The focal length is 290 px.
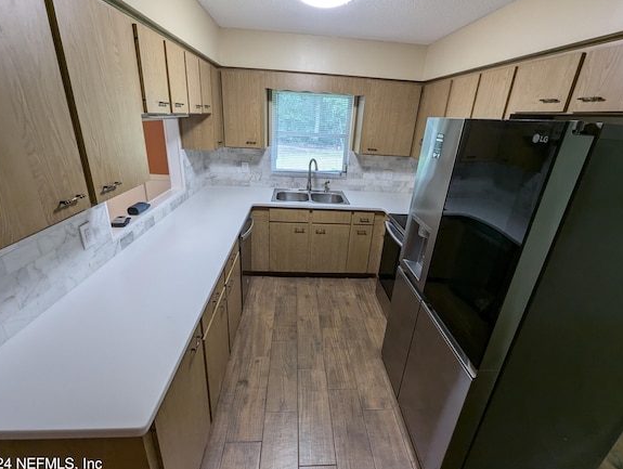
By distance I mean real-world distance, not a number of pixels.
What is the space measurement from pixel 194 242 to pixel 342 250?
1.67 m

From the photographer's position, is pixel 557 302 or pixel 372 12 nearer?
pixel 557 302

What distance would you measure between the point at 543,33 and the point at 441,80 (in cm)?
110

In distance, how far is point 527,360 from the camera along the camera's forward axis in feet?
3.60

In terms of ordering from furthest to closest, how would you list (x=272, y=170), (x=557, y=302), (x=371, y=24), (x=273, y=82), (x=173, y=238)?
1. (x=272, y=170)
2. (x=273, y=82)
3. (x=371, y=24)
4. (x=173, y=238)
5. (x=557, y=302)

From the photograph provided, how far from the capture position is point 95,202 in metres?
1.07

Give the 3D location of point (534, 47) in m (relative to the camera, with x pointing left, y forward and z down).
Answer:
(-1.32, 1.64, -1.11)

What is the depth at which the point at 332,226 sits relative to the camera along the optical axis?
3042mm

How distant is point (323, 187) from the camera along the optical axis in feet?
11.5

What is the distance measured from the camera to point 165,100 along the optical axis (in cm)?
163

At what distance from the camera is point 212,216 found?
2.43 metres

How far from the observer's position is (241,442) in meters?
1.65

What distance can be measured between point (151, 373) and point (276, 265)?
2.24 meters

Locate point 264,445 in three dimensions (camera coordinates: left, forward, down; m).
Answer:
(0.26, 1.64, 1.19)

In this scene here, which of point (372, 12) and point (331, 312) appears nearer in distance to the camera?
point (372, 12)

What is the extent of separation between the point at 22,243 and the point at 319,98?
2936 millimetres

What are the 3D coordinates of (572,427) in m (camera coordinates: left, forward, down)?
(-1.17, 1.29, 0.86)

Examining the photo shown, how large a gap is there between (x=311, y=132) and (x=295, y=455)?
300cm

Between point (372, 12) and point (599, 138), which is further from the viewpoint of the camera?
point (372, 12)

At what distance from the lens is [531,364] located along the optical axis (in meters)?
1.11

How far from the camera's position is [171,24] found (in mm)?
1713

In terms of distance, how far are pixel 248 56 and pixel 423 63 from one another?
180cm

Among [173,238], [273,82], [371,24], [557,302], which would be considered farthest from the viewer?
[273,82]
